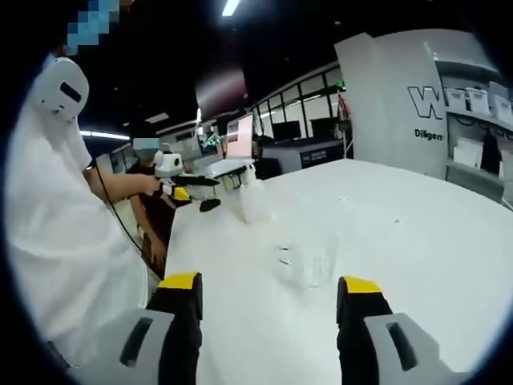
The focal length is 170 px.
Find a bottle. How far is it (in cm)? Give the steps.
Location: (255, 202)
Opposite edges: (249, 164), (258, 221)
Apparent size = sqrt((258 - 249)**2 + (221 - 164)**2) = 58 px
Actual size ~ 17.7 cm
Distance = focal length * actual size / apparent size = 170 * 17.7 / 58 = 51.9 cm
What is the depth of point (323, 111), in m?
3.524
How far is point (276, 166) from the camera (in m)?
3.024
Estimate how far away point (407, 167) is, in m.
2.126
